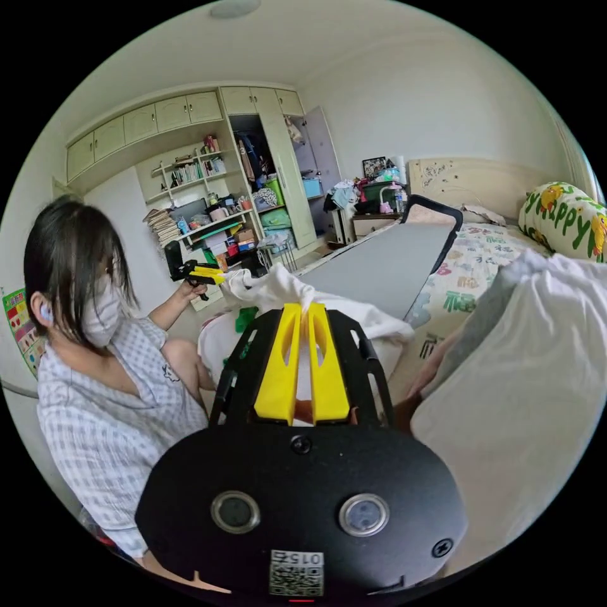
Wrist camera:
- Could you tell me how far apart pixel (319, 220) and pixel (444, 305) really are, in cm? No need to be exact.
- 305 cm
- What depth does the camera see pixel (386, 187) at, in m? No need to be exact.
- 1.56 m
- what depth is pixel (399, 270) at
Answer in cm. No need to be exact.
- 60 cm
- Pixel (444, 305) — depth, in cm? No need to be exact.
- 40 cm
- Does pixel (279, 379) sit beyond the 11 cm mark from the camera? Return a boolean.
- false
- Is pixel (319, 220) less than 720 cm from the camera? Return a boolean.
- true
